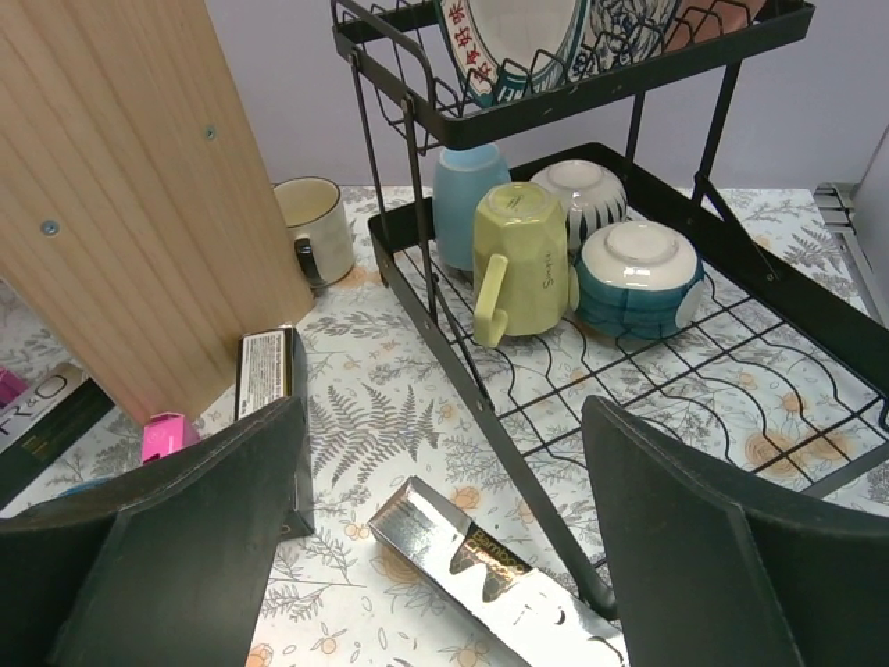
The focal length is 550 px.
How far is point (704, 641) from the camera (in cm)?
7.9
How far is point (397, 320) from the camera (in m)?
0.541
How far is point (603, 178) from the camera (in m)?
0.535
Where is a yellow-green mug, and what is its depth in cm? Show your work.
Location: (522, 277)
Opposite edges: (525, 184), (525, 334)
Span in pixels = 334 - 184 = 150 px
True span ≈ 12.4 cm
Distance = focal length · true span / span in pixels = 550 · 12.4 / 150 = 45.5 cm
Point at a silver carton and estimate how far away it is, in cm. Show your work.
Location: (525, 610)
Opposite edges: (478, 619), (522, 561)
Span in pixels = √((522 - 478)² + (619 - 561)²) = 73 px
True span ≈ 4.2 cm
Distance = focal length · true span / span in pixels = 550 · 4.2 / 73 = 31.6 cm
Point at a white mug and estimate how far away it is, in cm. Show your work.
Location: (310, 202)
Opposite edges: (302, 178), (337, 279)
Span in pixels = √((337 - 302)² + (279 - 178)²) = 107 px
True span ≈ 11.3 cm
Distance = focal length · true span / span in pixels = 550 · 11.3 / 107 = 58.1 cm
